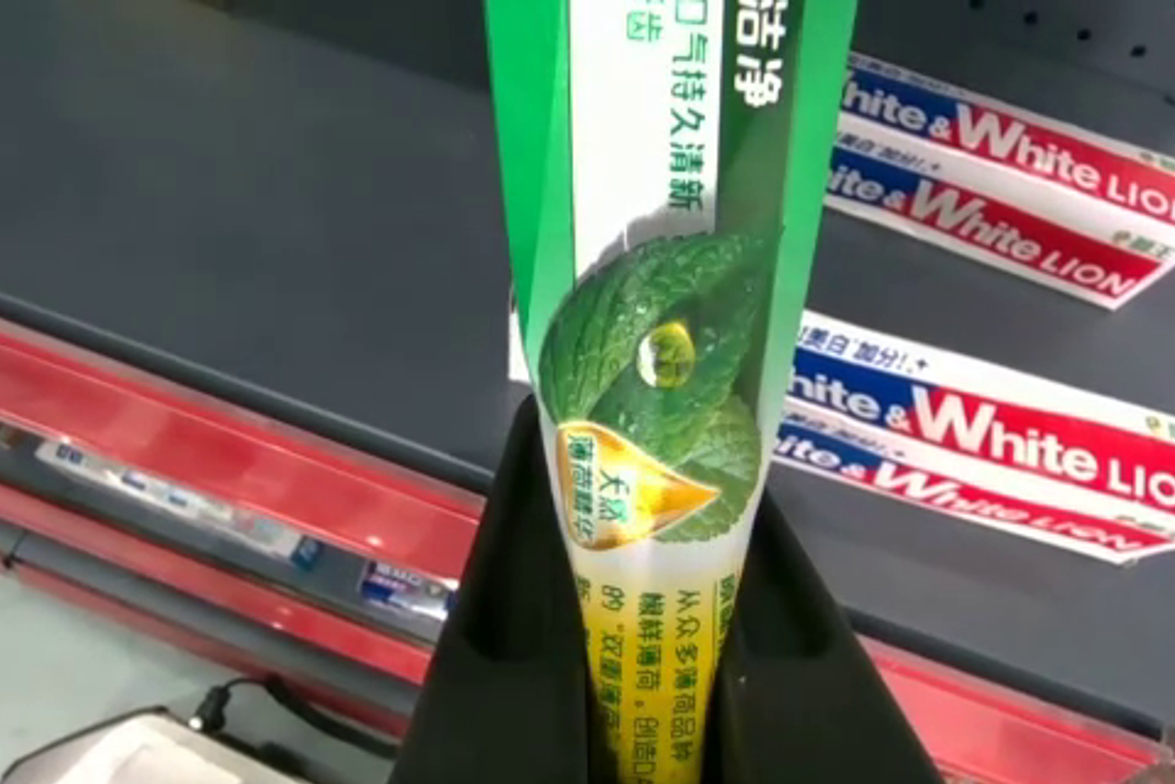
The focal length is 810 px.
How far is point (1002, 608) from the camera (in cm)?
25.2
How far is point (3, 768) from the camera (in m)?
1.009
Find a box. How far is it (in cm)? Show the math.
Pixel: (1066, 207)
Opposite edges: (989, 263), (1038, 117)
Size in the image = sqrt((1038 - 989)**2 + (263 - 117)**2) = 154 px
Physical size ~ 5.1 cm
Distance = focal length * physical size / size in the image = 810 * 5.1 / 154 = 26.8 cm
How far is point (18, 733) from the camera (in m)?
1.019
